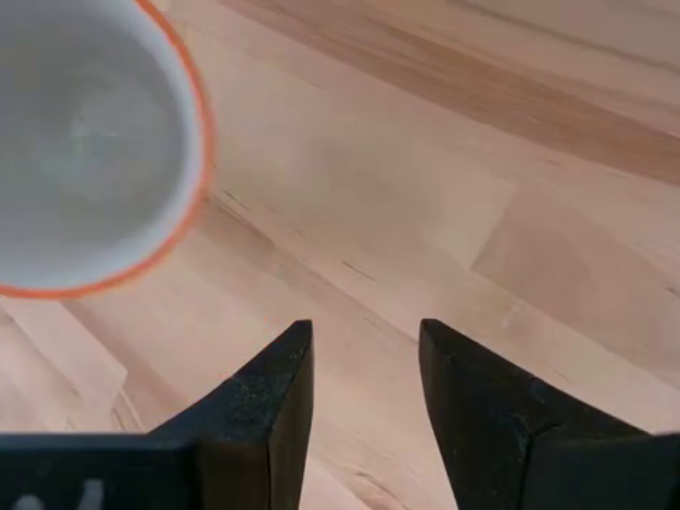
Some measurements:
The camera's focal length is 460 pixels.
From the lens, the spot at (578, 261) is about 0.211 meters away.
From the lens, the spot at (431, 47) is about 0.243 meters away.
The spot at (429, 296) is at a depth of 0.238 meters.
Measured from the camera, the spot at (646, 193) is 0.202 meters away.
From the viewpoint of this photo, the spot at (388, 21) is 0.253 meters away.
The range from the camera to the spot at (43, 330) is 0.363 meters.
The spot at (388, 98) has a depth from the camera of 0.251 meters.
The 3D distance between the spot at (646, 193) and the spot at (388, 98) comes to 0.132 meters.
